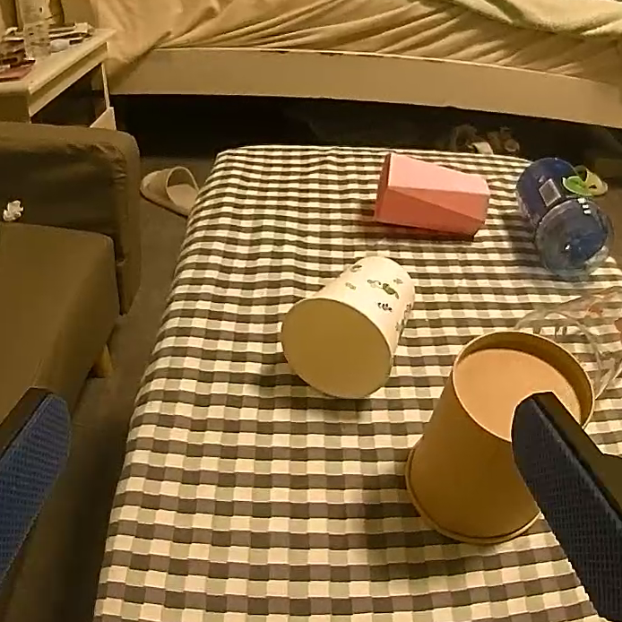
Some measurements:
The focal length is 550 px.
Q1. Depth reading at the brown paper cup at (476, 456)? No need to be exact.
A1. 9 inches

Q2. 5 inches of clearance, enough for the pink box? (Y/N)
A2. Y

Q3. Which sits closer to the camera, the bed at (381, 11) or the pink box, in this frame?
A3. The pink box

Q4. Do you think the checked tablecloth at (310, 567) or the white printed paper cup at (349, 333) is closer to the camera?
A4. The checked tablecloth

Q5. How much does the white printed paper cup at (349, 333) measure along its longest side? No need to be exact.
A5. 4 inches

